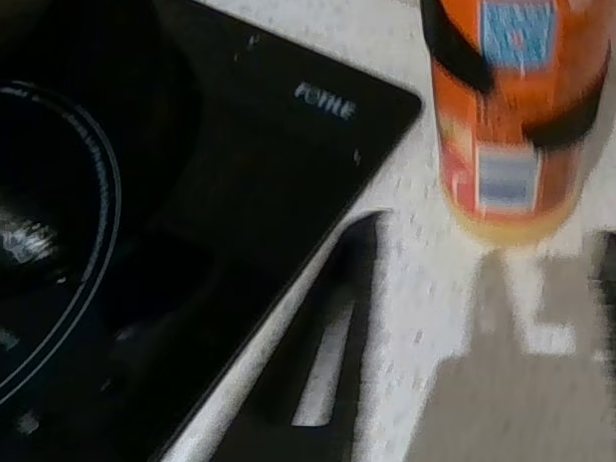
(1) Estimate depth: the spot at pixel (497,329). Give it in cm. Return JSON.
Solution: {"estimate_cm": 20.9}
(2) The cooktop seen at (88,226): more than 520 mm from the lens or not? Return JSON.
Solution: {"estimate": false}
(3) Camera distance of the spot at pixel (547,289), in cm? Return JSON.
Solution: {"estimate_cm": 21.2}
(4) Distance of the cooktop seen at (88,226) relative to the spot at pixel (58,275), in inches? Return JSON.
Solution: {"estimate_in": 0.9}
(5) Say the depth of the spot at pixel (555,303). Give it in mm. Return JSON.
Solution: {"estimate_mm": 209}
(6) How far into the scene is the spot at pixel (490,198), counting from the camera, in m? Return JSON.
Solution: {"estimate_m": 0.209}
